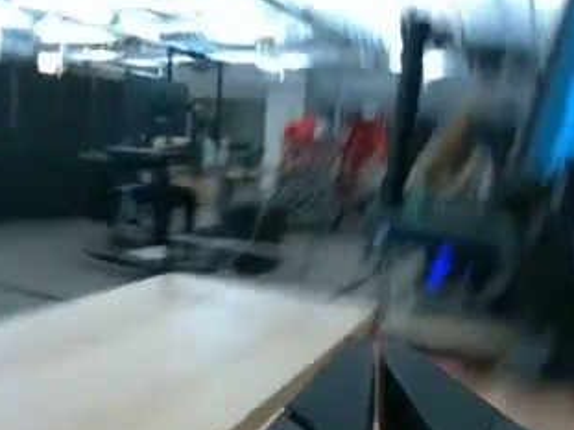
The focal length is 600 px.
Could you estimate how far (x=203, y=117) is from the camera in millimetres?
4073

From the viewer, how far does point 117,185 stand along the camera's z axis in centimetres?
386.4

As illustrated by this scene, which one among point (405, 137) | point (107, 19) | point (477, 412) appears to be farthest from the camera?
point (107, 19)

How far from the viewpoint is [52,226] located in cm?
380.1

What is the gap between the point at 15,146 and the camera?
3838 millimetres

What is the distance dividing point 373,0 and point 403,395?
13.485 feet

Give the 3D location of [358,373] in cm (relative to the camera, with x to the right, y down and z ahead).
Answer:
(1.1, 2.3, 8.6)

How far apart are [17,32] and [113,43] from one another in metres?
0.568

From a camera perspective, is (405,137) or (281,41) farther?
(281,41)

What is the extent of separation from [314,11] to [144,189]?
1.570 meters

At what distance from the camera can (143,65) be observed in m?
3.994

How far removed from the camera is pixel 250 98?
4103 mm

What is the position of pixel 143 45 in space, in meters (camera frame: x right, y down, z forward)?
(-0.922, -1.090, 4.000)

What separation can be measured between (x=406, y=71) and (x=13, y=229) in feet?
10.145

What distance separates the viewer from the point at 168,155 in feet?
12.257

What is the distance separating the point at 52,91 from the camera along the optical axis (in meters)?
3.886

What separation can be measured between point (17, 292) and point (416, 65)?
206.8cm

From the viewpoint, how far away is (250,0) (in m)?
3.973

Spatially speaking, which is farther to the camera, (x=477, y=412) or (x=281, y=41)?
(x=281, y=41)

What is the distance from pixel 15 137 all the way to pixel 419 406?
13.638ft

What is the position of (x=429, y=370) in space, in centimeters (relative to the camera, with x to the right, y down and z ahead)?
(2.1, 2.3, 8.7)

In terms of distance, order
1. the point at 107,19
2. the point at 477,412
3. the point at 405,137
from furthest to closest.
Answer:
the point at 107,19 > the point at 405,137 > the point at 477,412
